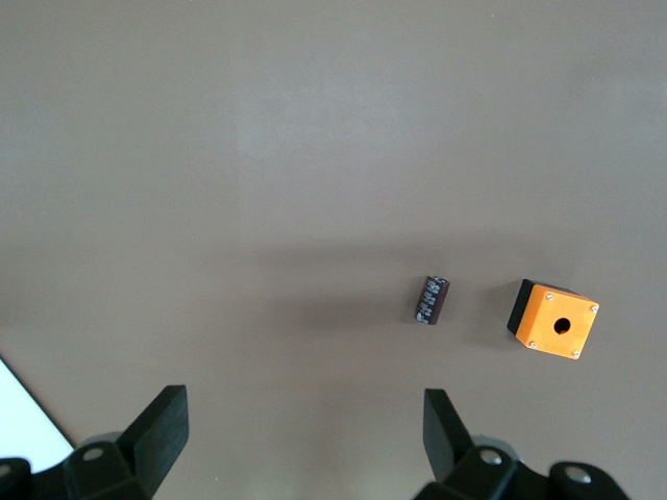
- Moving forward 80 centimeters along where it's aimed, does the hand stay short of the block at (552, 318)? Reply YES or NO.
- NO.
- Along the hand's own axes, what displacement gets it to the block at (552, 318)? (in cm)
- It's 29 centimeters right, 6 centimeters down and 33 centimeters forward.
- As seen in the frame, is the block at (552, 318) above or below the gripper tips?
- In the frame, the block at (552, 318) is above the gripper tips.
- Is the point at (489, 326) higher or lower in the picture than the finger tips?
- The point at (489, 326) is higher in the picture.
